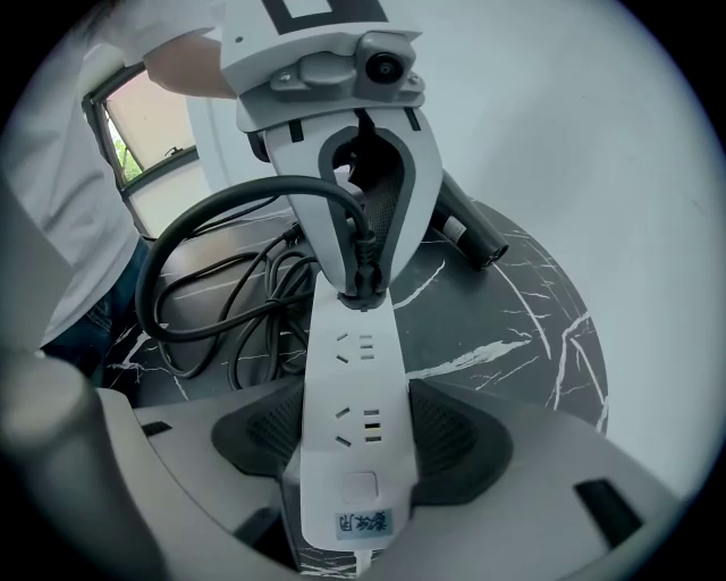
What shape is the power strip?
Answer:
It is a long rectangle with rounded corners.
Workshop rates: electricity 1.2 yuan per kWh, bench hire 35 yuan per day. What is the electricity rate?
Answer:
1.2 yuan per kWh
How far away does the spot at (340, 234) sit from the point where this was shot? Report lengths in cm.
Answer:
Around 8.4 cm.
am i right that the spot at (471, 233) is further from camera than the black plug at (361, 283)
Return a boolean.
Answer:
True
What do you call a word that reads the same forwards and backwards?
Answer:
It is called a palindrome.
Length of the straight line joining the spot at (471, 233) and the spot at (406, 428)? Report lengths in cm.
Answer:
Around 19.9 cm.
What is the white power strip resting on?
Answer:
The power strip is on a dark table with white marble-like veins.
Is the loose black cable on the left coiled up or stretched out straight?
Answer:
Coiled up in loops
